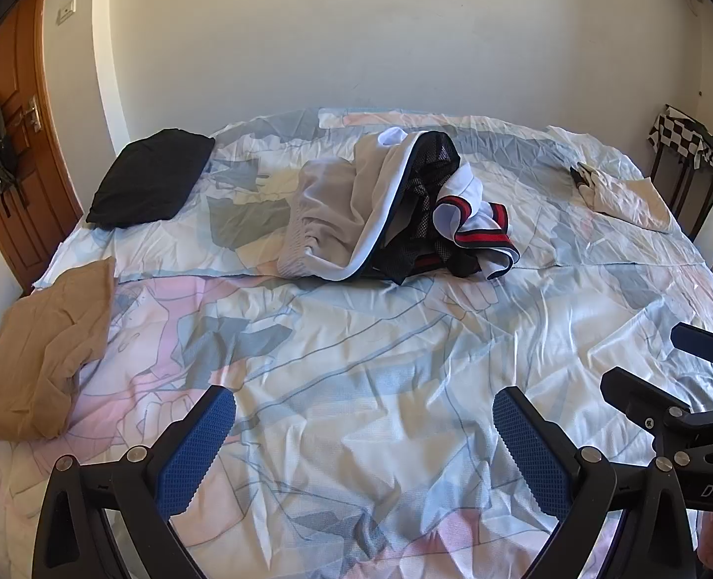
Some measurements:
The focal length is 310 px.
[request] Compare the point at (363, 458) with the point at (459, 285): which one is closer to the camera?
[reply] The point at (363, 458)
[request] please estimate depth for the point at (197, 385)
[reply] Approximately 23.7 centimetres
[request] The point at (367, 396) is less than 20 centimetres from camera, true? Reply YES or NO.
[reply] NO
